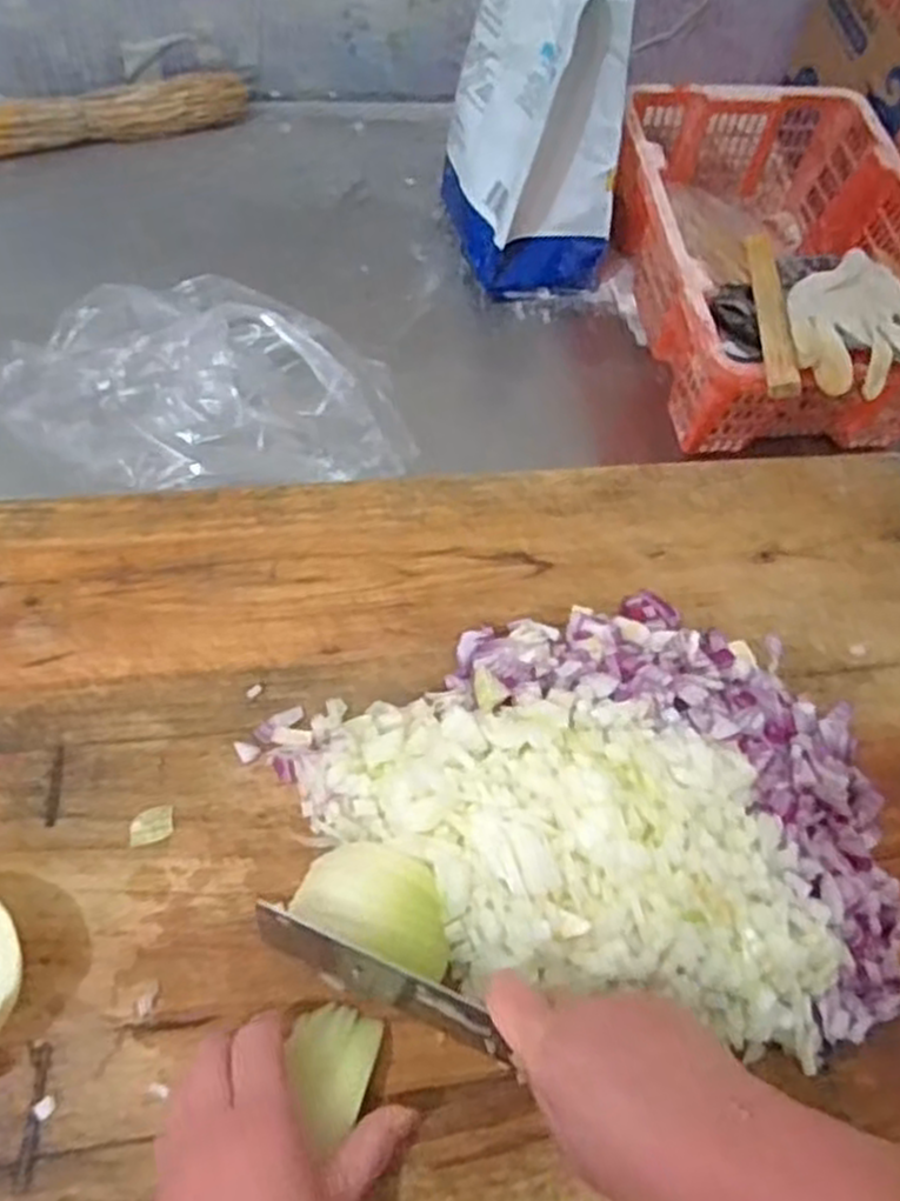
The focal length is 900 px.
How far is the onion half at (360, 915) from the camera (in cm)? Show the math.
Edges: (297, 887), (450, 958)
Real size ≈ 9.1 cm
Size in pixels = sqrt((450 - 297)^2 + (958 - 887)^2) = 169 px
Distance from the camera = focal length * real size / size in pixels = 900 * 9.1 / 169 = 48.5 cm
